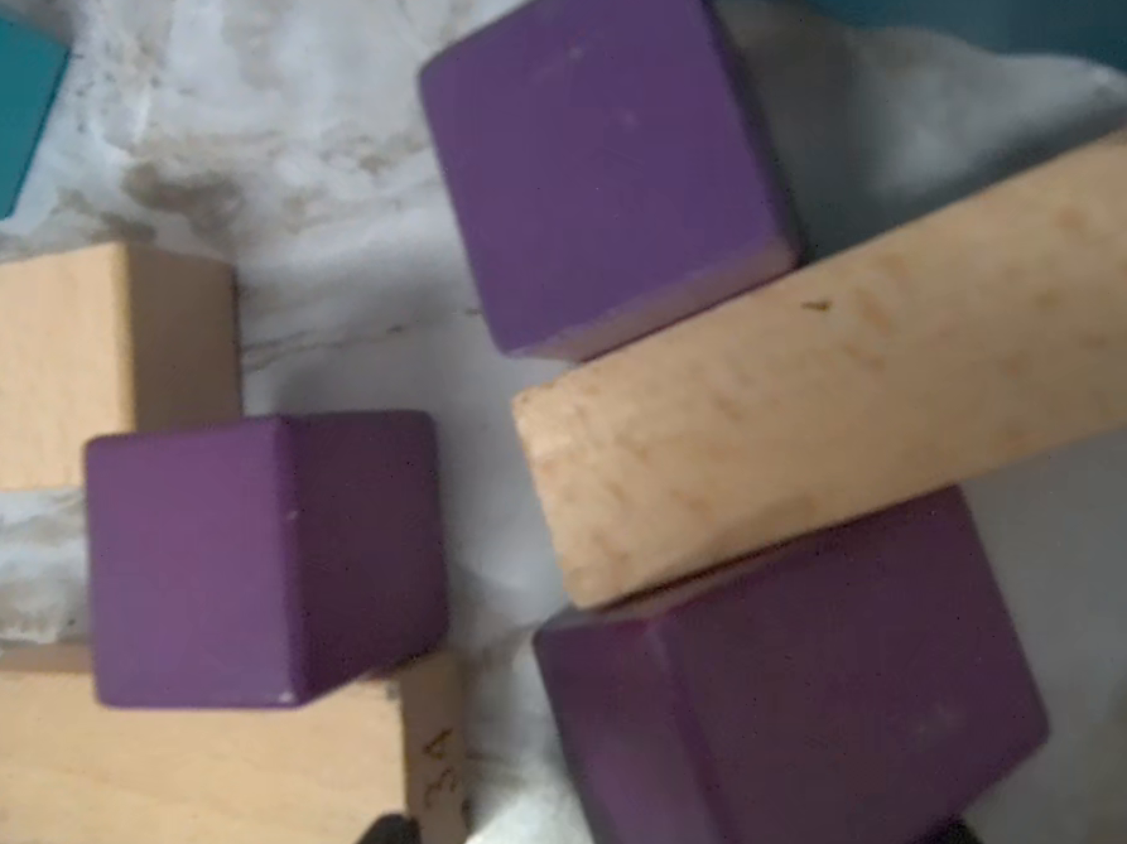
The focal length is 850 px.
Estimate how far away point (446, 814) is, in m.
0.109
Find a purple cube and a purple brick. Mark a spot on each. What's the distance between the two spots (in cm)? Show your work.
Purple cube: pixel (596, 130), depth ≈ 8.5 cm
Purple brick: pixel (268, 560), depth ≈ 8.9 cm
Gap across the image ≈ 5.4 cm
Depth gap = 8.9 - 8.5 = 0.4 cm
Total distance = √(gap across the image² + depth gap²) = √(5.4² + 0.4²) = 5.4 cm
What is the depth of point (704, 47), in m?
0.082
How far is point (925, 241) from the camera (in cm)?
8.2
